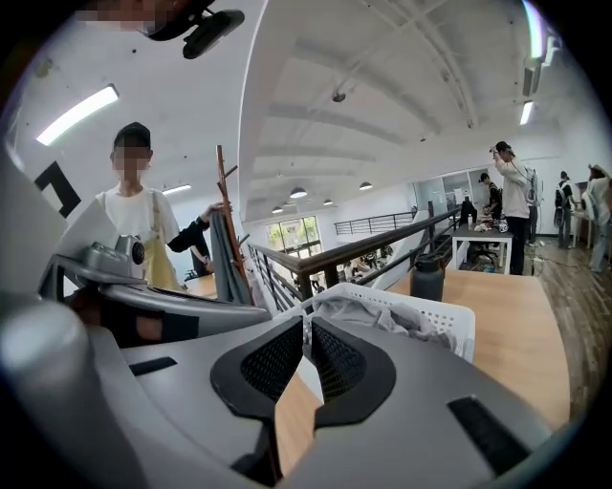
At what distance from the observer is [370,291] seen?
359 mm

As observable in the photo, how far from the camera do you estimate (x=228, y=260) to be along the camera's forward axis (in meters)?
0.67

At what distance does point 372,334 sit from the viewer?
70 mm

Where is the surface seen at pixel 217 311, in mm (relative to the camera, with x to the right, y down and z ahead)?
(-49, 36, 68)

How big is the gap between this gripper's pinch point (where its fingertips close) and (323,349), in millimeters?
32

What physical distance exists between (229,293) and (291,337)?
0.71 m

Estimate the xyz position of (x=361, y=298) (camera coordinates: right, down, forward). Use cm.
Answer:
(15.2, 14.5, 37.7)

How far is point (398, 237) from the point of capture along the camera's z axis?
0.90m

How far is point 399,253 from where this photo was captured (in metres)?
3.19

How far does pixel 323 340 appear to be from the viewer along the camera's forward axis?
0.08 metres

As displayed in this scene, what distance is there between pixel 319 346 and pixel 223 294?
713 millimetres

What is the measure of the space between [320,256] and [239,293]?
45.3cm

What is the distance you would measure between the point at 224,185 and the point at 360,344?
847 millimetres

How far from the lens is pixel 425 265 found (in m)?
0.43

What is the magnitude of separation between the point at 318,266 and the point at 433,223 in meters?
1.41

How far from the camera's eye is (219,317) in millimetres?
67

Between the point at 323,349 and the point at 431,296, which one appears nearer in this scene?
the point at 323,349

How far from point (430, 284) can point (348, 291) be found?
318mm

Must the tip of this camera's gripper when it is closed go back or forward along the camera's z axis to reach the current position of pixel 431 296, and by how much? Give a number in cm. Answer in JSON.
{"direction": "forward", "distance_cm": 31.2}

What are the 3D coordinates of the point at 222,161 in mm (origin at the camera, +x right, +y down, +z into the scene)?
(-470, -469, 667)

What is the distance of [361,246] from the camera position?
75.0 centimetres
